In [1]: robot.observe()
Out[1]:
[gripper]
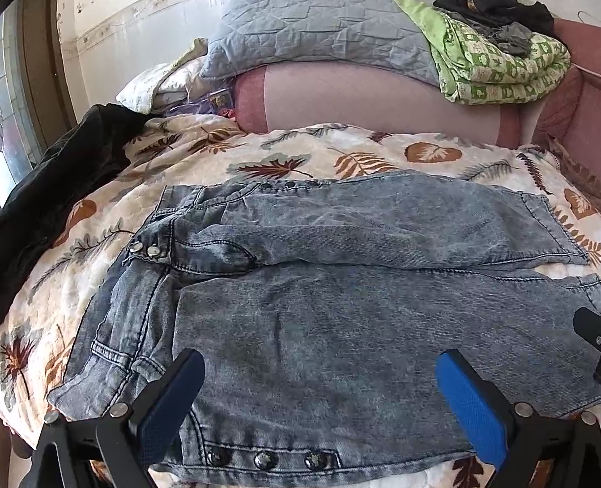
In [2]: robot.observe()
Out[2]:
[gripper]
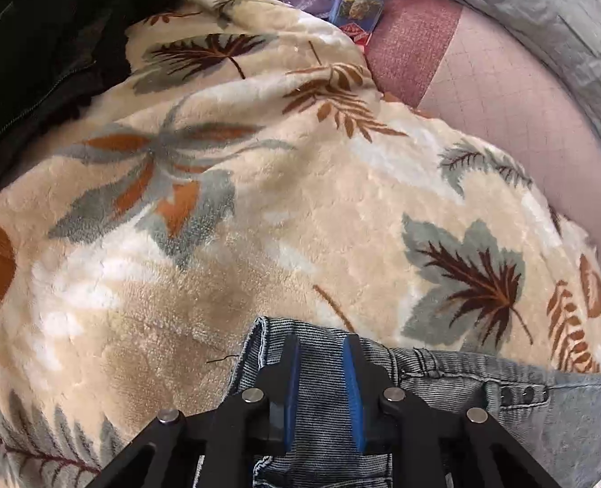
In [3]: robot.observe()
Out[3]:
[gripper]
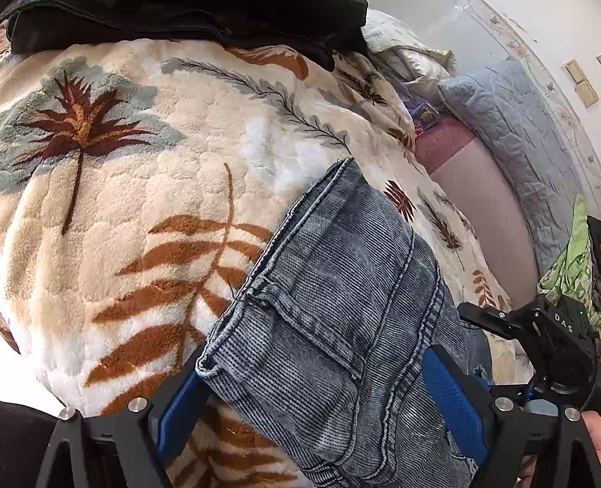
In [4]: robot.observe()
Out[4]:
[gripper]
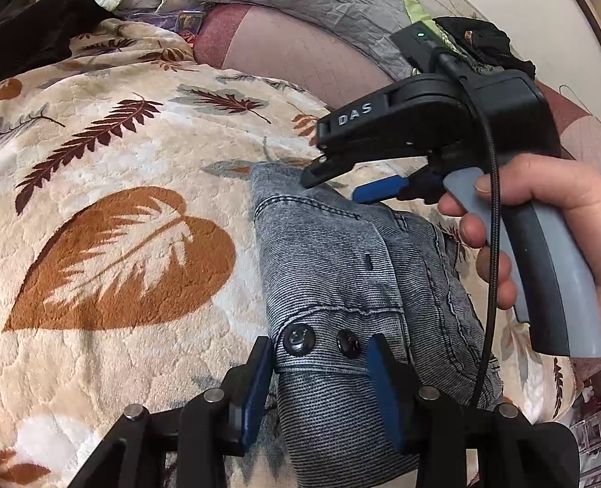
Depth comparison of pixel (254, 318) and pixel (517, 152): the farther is pixel (254, 318).
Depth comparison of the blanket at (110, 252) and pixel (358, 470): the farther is the blanket at (110, 252).
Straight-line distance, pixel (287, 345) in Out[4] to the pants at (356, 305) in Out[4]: 4.0cm.
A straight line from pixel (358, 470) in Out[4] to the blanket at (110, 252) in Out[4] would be 17.2cm long.
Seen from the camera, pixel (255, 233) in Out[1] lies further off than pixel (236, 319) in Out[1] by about 3.9cm.
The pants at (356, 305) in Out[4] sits 12.9cm from the camera.
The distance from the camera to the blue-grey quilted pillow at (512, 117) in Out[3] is 48.8cm.
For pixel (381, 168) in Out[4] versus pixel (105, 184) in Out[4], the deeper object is pixel (381, 168) in Out[4].
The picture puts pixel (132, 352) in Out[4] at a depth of 10.8cm.
